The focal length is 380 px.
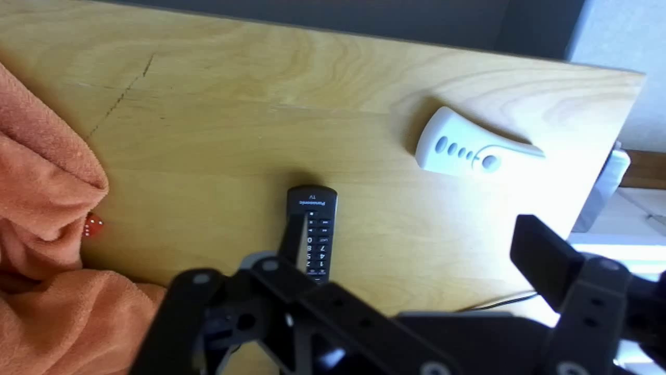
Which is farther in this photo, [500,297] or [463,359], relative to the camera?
[500,297]

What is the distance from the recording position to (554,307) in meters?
0.131

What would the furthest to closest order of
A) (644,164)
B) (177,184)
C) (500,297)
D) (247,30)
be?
1. (644,164)
2. (500,297)
3. (177,184)
4. (247,30)

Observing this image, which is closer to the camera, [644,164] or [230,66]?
[230,66]

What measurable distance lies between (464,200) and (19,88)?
43.0 centimetres

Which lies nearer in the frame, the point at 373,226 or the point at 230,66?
the point at 230,66

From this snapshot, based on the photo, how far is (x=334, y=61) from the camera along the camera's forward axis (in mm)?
343

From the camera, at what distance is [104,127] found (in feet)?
1.142

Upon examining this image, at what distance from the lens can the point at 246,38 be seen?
1.068ft

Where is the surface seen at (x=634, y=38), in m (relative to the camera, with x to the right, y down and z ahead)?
(0.859, -0.433, 1.099)

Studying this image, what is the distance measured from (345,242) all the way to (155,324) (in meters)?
0.362

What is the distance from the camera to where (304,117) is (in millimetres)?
366

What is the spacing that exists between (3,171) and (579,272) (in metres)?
0.402

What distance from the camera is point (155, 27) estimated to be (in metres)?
0.313

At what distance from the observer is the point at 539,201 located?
0.445 m

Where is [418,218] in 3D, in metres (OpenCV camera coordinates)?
(0.095, 0.034, 0.439)

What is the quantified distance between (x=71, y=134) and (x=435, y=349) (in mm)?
370

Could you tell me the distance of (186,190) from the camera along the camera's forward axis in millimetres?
390

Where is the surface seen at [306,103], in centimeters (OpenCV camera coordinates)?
(-2.7, -8.0, 35.9)

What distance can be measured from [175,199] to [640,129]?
149.7cm

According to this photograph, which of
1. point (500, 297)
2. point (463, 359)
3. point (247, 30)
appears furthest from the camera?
point (500, 297)

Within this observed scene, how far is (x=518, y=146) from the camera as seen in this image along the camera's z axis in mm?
395

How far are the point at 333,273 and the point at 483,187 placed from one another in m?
0.203
